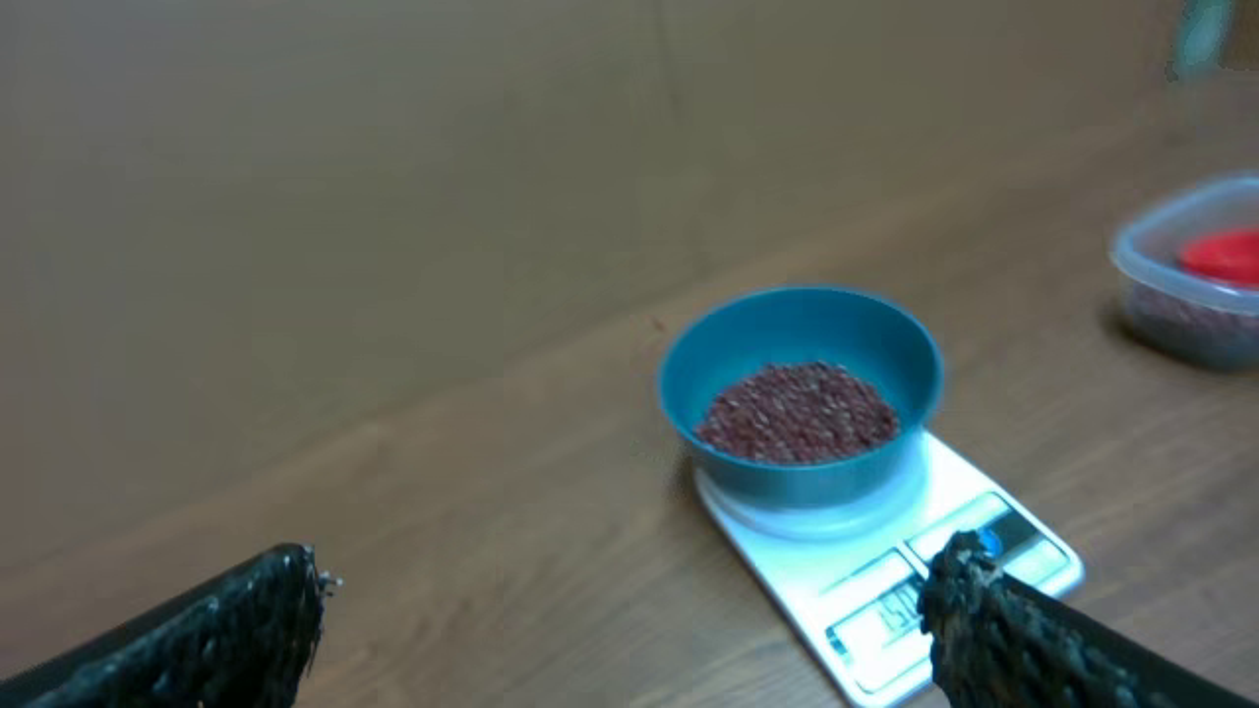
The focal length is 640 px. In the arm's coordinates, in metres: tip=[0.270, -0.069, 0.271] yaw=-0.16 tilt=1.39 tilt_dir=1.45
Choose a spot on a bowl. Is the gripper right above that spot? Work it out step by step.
Bowl: at (811, 323)
Where the gripper would land: below the picture
Error right in the picture ~ 0.089 m
Error up in the picture ~ 0.324 m
Picture right, in the arm's axes = (cos(yaw), sin(yaw)) = (cos(-0.16), sin(-0.16)) = (0.987, -0.159)
Picture up, in the arm's axes = (-sin(yaw), cos(yaw)) = (0.159, 0.987)
Move = error right * picture right + error up * picture up = 0.089 * (0.987, -0.159) + 0.324 * (0.159, 0.987) = (0.139, 0.306) m
New position = tip + move = (0.270, -0.069) + (0.139, 0.306) = (0.409, 0.237) m
Distance to move = sqrt(0.139**2 + 0.306**2) = 0.336 m
Lined up (within 0.02 m)? 0.336 >= 0.02, so no
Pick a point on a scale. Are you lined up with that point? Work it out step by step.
Scale: at (837, 559)
Where the gripper would land: below the picture
Error right in the picture ~ 0.069 m
Error up in the picture ~ 0.170 m
Picture right, in the arm's axes = (cos(yaw), sin(yaw)) = (cos(-0.16), sin(-0.16)) = (0.987, -0.159)
Picture up, in the arm's axes = (-sin(yaw), cos(yaw)) = (0.159, 0.987)
Move = error right * picture right + error up * picture up = 0.069 * (0.987, -0.159) + 0.170 * (0.159, 0.987) = (0.095, 0.157) m
New position = tip + move = (0.270, -0.069) + (0.095, 0.157) = (0.365, 0.088) m
Distance to move = sqrt(0.095**2 + 0.157**2) = 0.184 m
Lined up (within 0.02 m)? 0.184 >= 0.02, so no
